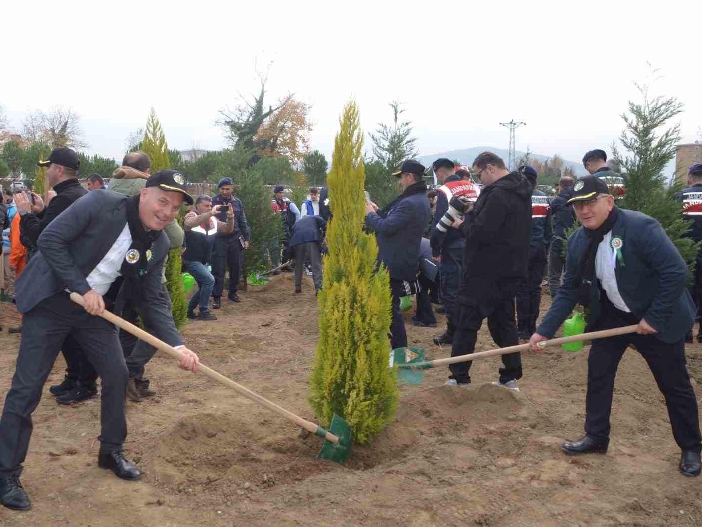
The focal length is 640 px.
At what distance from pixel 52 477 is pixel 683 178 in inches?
297

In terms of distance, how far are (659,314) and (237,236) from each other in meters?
8.62

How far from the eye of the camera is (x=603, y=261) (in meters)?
4.58

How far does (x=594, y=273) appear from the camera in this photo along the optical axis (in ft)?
15.2

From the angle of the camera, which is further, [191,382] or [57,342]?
[191,382]

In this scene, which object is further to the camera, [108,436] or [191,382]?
[191,382]

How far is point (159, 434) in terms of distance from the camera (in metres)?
5.04

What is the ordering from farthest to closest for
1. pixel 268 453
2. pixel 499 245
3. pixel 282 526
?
pixel 499 245 > pixel 268 453 > pixel 282 526

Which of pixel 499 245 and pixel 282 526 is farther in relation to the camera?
pixel 499 245

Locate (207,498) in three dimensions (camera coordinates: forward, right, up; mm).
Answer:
(4046, -911, -1490)

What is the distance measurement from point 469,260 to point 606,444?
79.6 inches

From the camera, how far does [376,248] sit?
4654mm

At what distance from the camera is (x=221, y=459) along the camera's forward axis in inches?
183

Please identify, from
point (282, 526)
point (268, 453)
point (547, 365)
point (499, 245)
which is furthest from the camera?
point (547, 365)

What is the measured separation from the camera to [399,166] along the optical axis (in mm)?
11461

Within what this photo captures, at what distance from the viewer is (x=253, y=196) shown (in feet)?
43.9

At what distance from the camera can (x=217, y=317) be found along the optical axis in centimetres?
1067

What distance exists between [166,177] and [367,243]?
149 cm

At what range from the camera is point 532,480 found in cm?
424

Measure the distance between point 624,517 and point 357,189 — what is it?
268cm

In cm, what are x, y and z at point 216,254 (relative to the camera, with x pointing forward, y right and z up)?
(1135, -240, 16)

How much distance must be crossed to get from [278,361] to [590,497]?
4.47 metres

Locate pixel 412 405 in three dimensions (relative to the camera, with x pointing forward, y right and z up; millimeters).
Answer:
(5612, 540, -1243)
